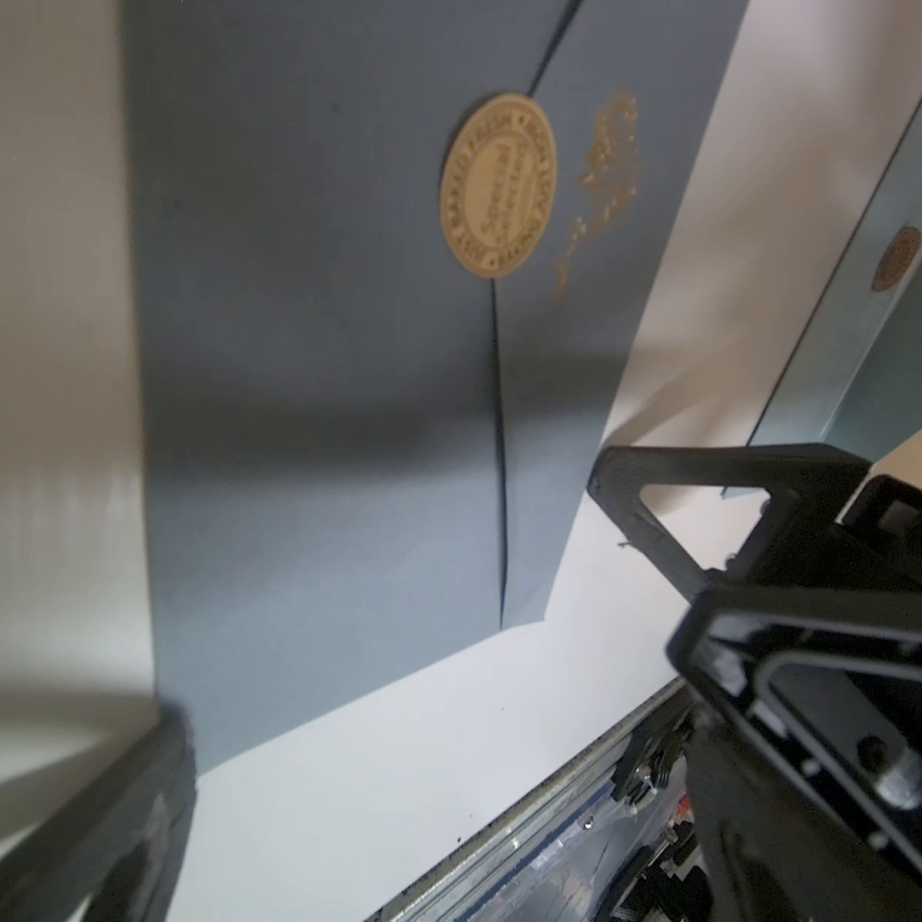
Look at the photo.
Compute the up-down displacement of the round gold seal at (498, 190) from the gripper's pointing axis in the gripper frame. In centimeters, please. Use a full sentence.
Measured in the wrist cam image, the round gold seal at (498, 190)'s vertical distance from the end effector's aim line is 8.7 cm up.

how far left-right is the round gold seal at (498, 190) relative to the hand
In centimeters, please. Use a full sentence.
Measured left/right from the fingertips, the round gold seal at (498, 190) sits 1.0 cm right.

